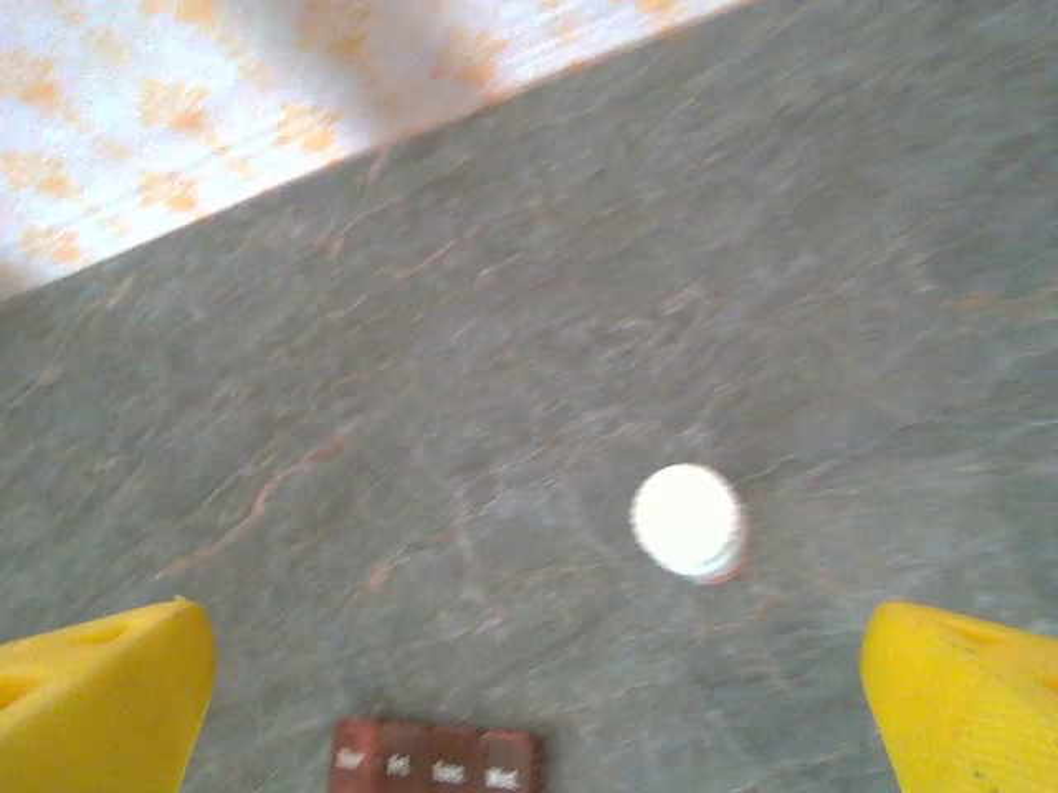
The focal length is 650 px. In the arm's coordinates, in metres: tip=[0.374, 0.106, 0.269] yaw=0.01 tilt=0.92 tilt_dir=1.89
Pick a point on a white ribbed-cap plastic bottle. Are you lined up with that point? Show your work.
White ribbed-cap plastic bottle: at (688, 521)
Where the gripper would land, going straight down: (731, 656)
Gap right in the picture ≈ -0.003 m
Gap up in the picture ≈ 0.049 m
Picture right, in the arm's axes = (cos(yaw), sin(yaw)) = (cos(0.01), sin(0.01)) = (1.000, 0.010)
Picture up, in the arm's axes = (-sin(yaw), cos(yaw)) = (-0.010, 1.000)
Move = gap right × picture right + gap up × picture up = -0.003 × (1.000, 0.010) + 0.049 × (-0.010, 1.000) = (-0.003, 0.049) m
Target = tip + move = (0.374, 0.106) + (-0.003, 0.049) = (0.371, 0.155) m
Length of the move = √((-0.003)² + 0.049²) = 0.049 m
Lined up (within 0.02 m)? 0.049 ≥ 0.02, so no
